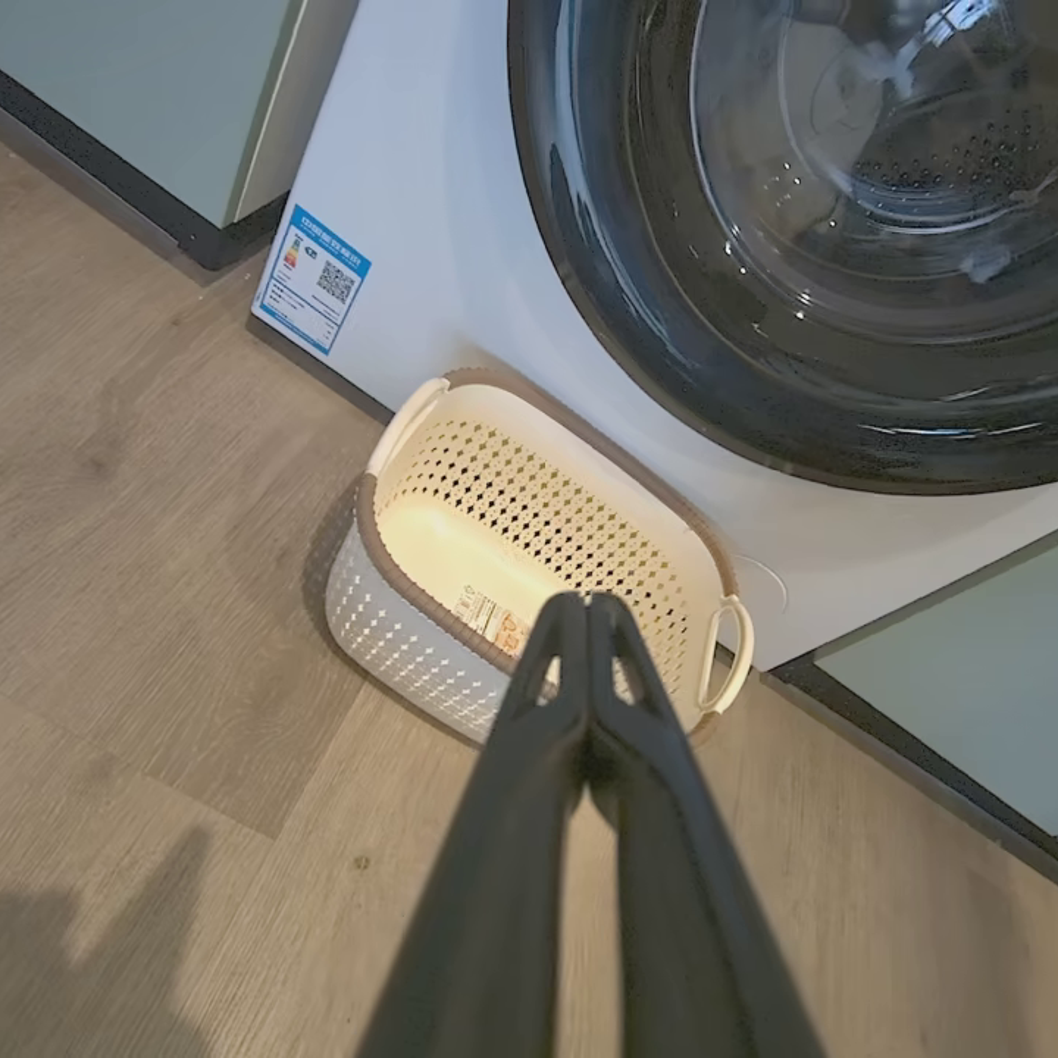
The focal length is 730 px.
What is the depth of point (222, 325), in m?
0.623
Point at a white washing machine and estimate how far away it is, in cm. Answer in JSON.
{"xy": [999, 181], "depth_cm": 40.6}
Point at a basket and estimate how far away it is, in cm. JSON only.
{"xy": [516, 516], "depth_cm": 63.7}
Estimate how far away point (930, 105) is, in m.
0.392
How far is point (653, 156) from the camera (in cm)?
42.1
